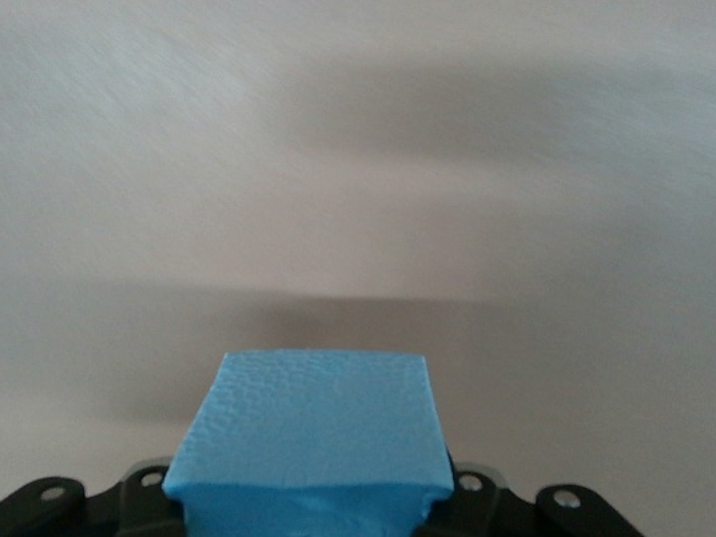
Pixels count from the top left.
Q: Does the camera see the blue block at (309, 445) from a shorter distance than the spot at (341, 112)?
A: Yes.
Q: Range to the spot at (587, 115)? No need to be exact.
A: Roughly 18 cm from the viewpoint.
Q: What's the depth to the spot at (156, 500)? No need to be exact.
A: The camera is 11 cm from the spot at (156, 500).
